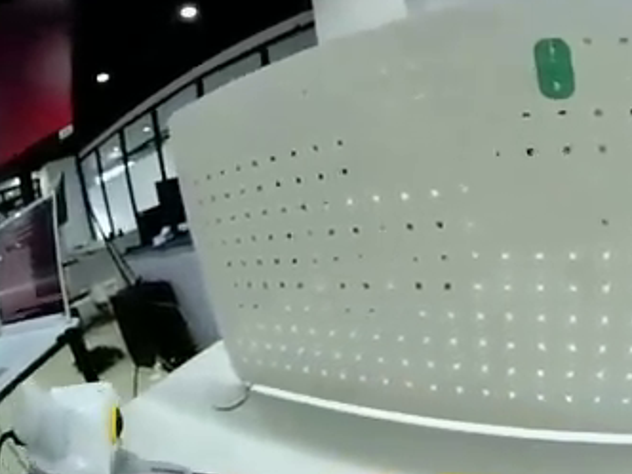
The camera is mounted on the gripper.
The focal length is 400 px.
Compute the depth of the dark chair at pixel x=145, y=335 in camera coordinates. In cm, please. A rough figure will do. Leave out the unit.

252

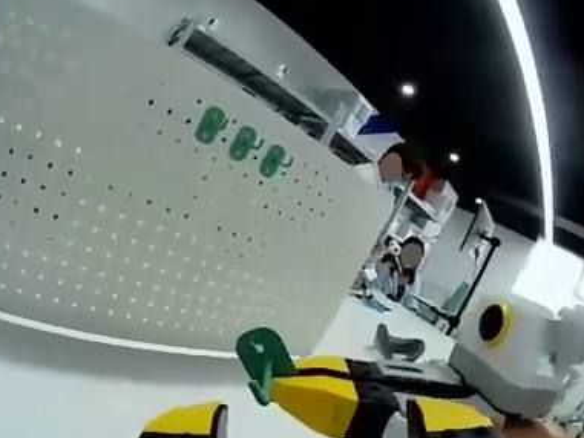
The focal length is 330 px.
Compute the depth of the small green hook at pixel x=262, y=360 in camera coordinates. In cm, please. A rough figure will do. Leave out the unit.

15

